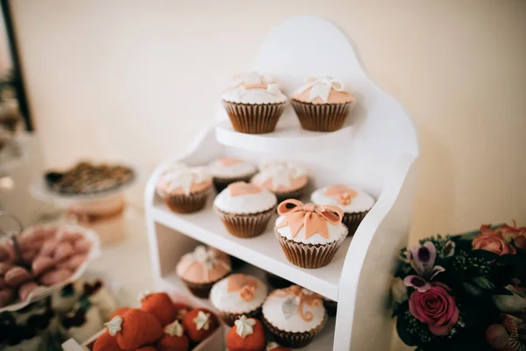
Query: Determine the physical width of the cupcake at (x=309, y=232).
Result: 7.0 cm
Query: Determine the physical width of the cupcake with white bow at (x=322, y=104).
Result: 6.9 cm
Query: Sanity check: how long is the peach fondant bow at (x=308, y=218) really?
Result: 6.5 cm
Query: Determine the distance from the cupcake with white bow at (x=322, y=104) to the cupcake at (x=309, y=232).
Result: 14.2 cm
